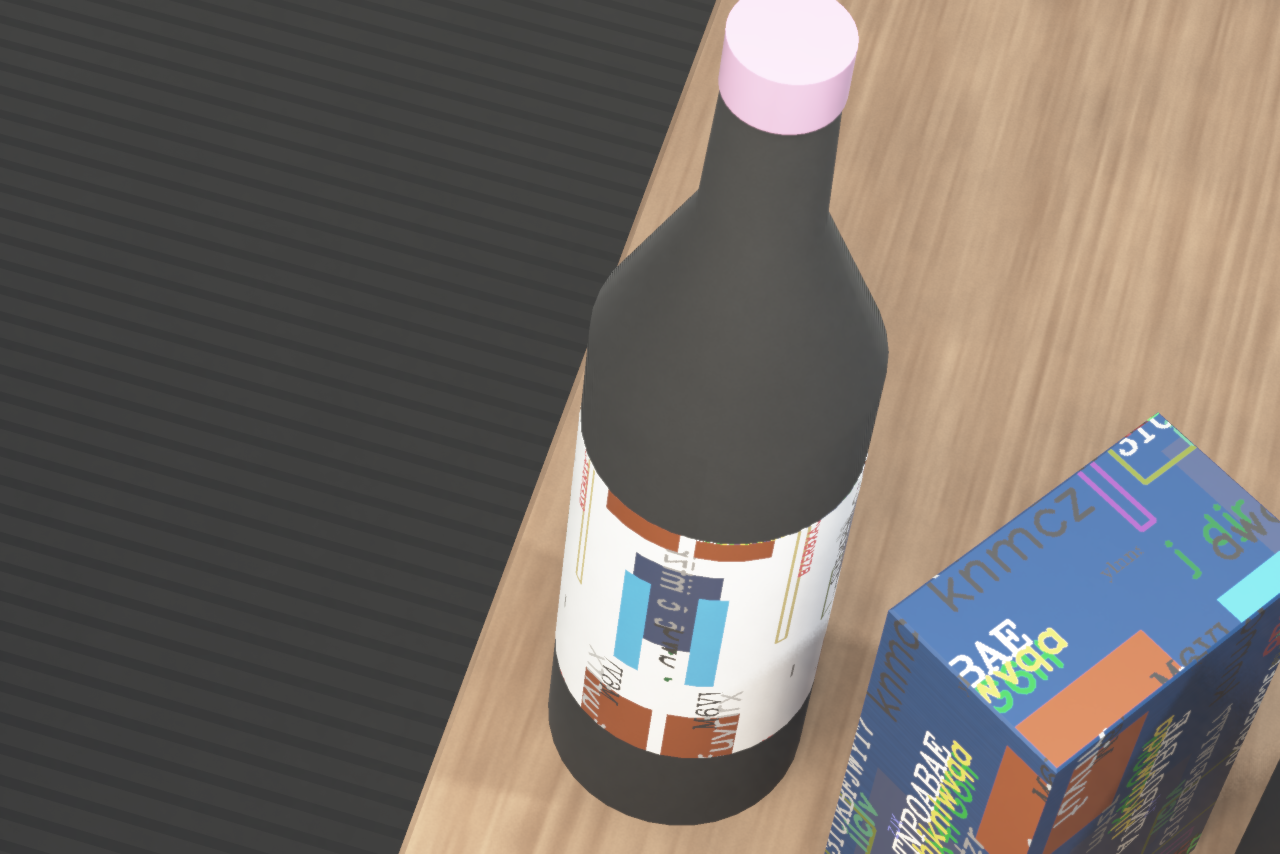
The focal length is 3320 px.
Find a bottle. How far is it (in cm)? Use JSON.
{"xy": [720, 449], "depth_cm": 81.3}
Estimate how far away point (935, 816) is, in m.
0.87
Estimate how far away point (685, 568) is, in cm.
85.6
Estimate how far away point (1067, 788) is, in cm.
82.3
